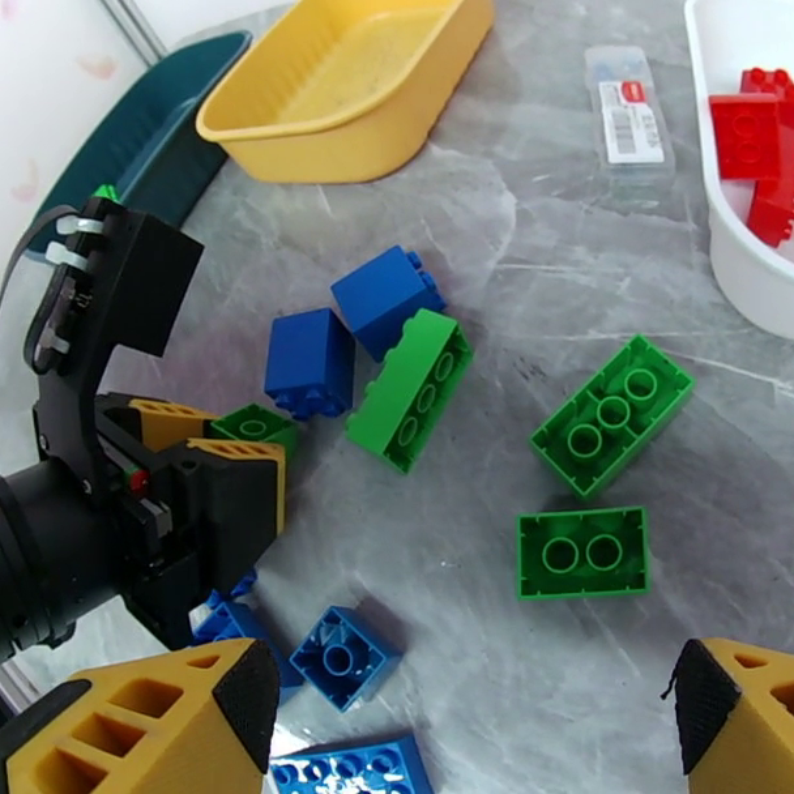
Question: Shift the hand to face the small white-and-red tube @ (627, 105): how much over and up or down?
1: 88mm to the left, 110mm up 2: 88mm to the left, 110mm down 3: 88mm to the right, 110mm up 4: 88mm to the right, 110mm down
Answer: 3

Question: Give the along-axis distance from the fingertip plane to the small white-and-red tube @ (627, 105).
1: 262mm 2: 390mm 3: 863mm 4: 580mm
Answer: 1

